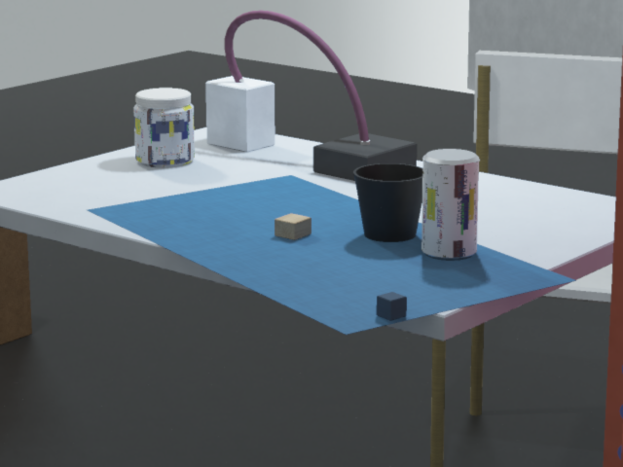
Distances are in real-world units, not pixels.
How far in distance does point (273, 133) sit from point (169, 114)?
8.14 inches

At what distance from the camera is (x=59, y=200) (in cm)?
235.3

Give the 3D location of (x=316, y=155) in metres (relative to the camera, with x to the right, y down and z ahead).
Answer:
(0.008, -0.110, 2.483)

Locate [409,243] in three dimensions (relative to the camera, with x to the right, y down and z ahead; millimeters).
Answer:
(120, 12, 2155)

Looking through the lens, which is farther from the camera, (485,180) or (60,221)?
(485,180)

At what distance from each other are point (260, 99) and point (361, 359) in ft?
6.285

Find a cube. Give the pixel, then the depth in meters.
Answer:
(391, 305), 1.874 meters

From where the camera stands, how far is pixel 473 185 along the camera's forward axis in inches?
81.46

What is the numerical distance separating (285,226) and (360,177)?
0.113 meters

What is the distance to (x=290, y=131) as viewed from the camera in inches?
271.24

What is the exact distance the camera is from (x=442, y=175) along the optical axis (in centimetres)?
205.6

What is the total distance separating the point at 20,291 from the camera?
4570 millimetres

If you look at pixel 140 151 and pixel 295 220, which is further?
pixel 140 151

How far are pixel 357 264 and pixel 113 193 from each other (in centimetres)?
46.1

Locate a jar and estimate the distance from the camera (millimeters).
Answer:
(164, 127), 2501 millimeters

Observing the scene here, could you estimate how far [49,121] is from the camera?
23.250 ft

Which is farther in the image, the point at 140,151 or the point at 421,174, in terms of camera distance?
the point at 140,151

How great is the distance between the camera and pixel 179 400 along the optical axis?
4.182 meters

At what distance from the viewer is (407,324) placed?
1930mm
